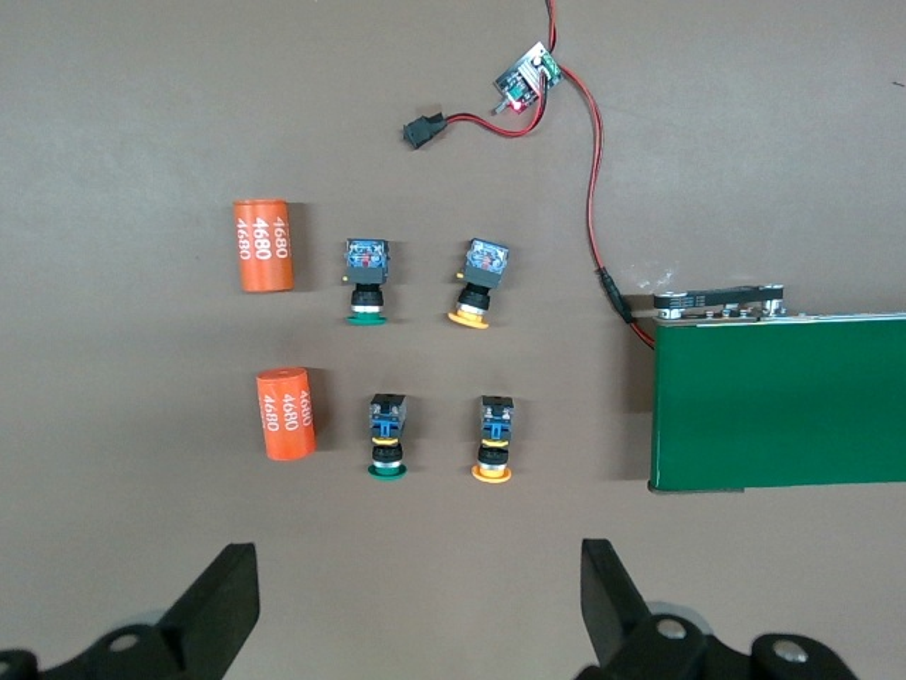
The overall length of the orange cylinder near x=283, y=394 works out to 8.5 centimetres.
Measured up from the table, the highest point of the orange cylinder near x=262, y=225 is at 4.1 centimetres.
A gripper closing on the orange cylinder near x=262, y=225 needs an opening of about 4.6 centimetres.
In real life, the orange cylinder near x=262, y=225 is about 7.8 centimetres long.
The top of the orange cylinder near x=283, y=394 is 4.3 centimetres above the table.
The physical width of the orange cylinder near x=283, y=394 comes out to 4.6 centimetres.
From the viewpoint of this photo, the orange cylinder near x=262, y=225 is 47.3 centimetres away.
